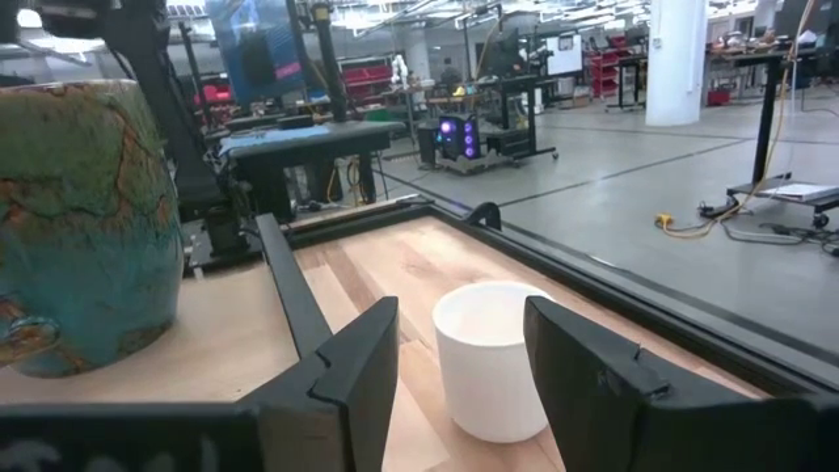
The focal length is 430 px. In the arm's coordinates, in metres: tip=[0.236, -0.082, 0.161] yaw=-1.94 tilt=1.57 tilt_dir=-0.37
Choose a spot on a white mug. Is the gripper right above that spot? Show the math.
White mug: at (488, 354)
Where the gripper would land: below the picture
Gap right in the picture ~ 0.025 m
Gap up in the picture ~ 0.133 m
Picture right, in the arm's axes = (cos(yaw), sin(yaw)) = (cos(-1.94), sin(-1.94)) = (-0.361, -0.933)
Picture up, in the arm's axes = (-sin(yaw), cos(yaw)) = (0.933, -0.361)
Move = gap right * picture right + gap up * picture up = 0.025 * (-0.361, -0.933) + 0.133 * (0.933, -0.361) = (0.115, -0.071) m
Goal = tip + move = (0.236, -0.082) + (0.115, -0.071) = (0.351, -0.153) m
Distance to move = sqrt(0.115**2 + (-0.071)**2) = 0.135 m
Lined up (within 0.02 m)? 0.135 >= 0.02, so no
